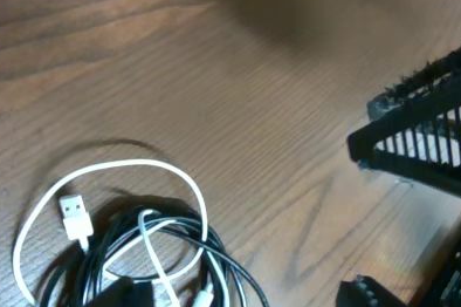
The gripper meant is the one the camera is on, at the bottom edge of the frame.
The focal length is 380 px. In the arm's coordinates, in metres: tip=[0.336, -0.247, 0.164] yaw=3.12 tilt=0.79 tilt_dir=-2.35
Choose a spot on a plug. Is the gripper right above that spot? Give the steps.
Plug: pixel (76, 219)
Where the gripper would land: (91, 236)
Offset right in the picture ≈ -0.008 m
Offset up in the picture ≈ 0.010 m
Picture right, in the arm's axes = (cos(yaw), sin(yaw)) = (cos(3.12), sin(3.12)) = (-1.000, 0.022)
Picture up, in the arm's axes = (-sin(yaw), cos(yaw)) = (-0.022, -1.000)
Move = offset right * picture right + offset up * picture up = -0.008 * (-1.000, 0.022) + 0.010 * (-0.022, -1.000) = (0.008, -0.010) m
New position = tip + move = (0.336, -0.247) + (0.008, -0.010) = (0.344, -0.257) m
Length of the move = sqrt(0.008^2 + (-0.010)^2) = 0.013 m
Lined up (within 0.02 m)? 0.013 < 0.02, so yes
